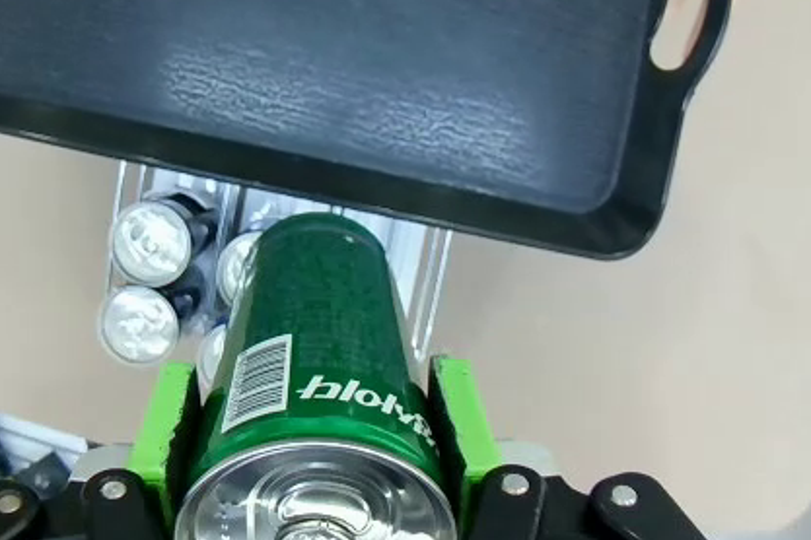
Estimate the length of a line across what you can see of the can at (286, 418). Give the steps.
Actual span ≈ 4.3 cm
Edge pixels: (205, 418), (426, 418)
Apparent span = 426 - 205 = 221 px
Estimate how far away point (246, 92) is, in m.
0.348
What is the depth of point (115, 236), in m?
0.420
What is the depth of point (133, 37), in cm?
34.7
